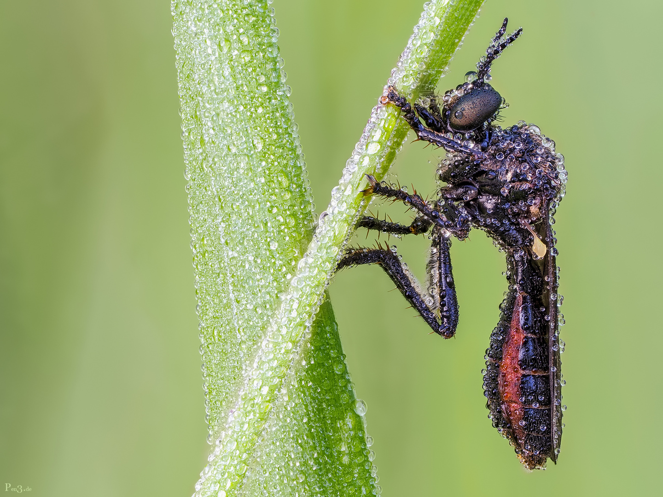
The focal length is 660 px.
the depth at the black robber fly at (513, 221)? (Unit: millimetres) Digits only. 20
